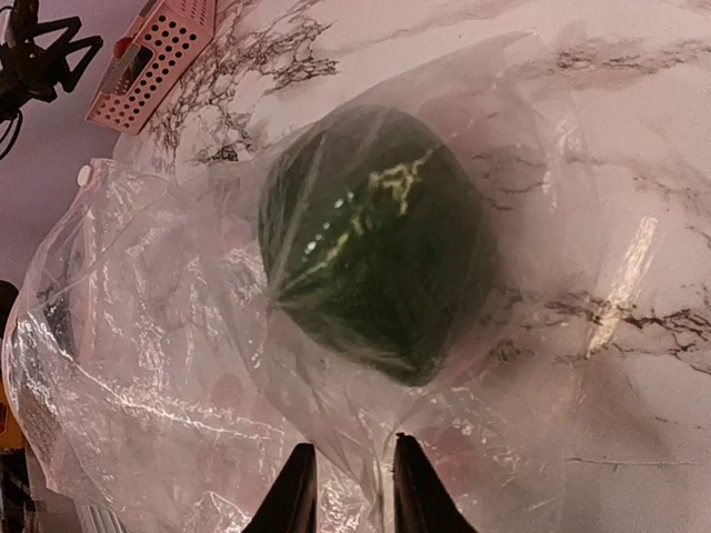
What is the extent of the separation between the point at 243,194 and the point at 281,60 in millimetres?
114

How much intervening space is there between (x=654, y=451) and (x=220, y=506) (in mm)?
192

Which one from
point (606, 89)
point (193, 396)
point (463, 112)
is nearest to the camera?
point (606, 89)

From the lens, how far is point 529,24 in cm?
13.2

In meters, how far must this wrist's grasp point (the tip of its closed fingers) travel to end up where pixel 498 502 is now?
0.050

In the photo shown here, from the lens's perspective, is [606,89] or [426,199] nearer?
[426,199]

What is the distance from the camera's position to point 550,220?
0.111 m

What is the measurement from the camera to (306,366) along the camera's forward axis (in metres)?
0.156

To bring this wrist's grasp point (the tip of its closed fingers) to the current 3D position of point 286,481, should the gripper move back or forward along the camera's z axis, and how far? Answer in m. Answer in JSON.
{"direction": "back", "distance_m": 0.022}

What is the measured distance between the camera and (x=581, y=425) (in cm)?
8.8

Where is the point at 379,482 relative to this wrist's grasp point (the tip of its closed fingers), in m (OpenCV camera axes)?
(0.011, 0.025, 0.026)

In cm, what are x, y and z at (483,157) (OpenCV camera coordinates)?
(5.1, -4.0, 13.3)

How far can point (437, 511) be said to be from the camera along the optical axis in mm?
61

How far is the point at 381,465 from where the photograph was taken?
12.2 cm

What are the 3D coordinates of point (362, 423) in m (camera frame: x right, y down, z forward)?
(0.006, 0.058, 0.131)

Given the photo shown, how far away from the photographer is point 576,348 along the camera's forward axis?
3.78 inches

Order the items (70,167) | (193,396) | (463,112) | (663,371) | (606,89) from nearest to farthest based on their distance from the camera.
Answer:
(663,371) < (606,89) < (463,112) < (193,396) < (70,167)

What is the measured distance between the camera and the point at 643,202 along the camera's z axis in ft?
0.302

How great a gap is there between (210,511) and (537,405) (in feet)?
0.572

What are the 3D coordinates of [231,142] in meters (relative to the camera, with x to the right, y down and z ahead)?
(-0.083, -0.088, 0.260)

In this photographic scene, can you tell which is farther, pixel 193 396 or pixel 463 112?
pixel 193 396

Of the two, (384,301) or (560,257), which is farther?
(560,257)

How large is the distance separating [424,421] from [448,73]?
144 millimetres

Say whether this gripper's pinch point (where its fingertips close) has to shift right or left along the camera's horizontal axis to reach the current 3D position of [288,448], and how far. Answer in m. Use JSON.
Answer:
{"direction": "left", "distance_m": 0.026}

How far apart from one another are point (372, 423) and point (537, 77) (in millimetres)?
146

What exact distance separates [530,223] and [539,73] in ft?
0.211

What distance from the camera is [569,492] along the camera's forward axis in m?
0.083
